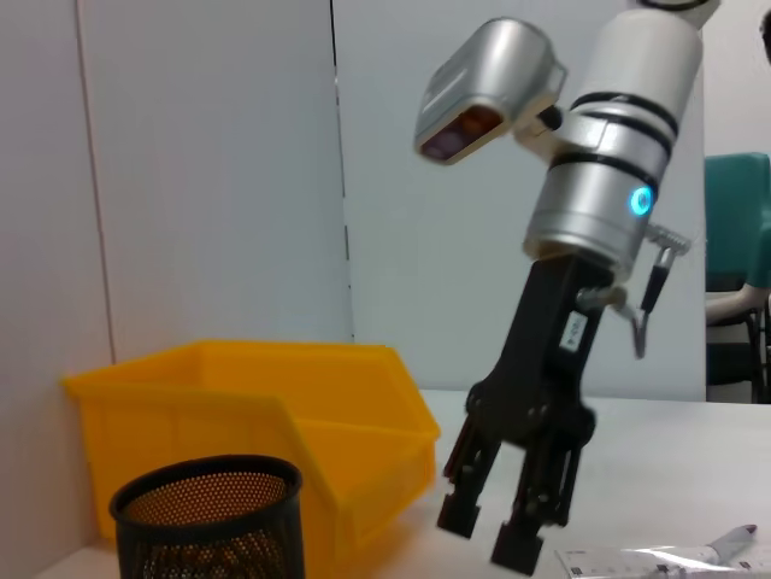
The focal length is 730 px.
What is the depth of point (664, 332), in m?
0.776
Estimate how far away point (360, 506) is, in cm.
42.1
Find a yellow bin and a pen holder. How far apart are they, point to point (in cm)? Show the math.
Yellow bin: pixel (339, 410), depth ≈ 54.4 cm
Pen holder: pixel (225, 536), depth ≈ 29.0 cm
Offset across the image ≈ 3.2 cm
Depth offset = 54.4 − 29.0 = 25.4 cm
Distance = √(offset across the image² + depth offset²) = √(3.2² + 25.4²) = 25.6 cm
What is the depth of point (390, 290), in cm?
88.4
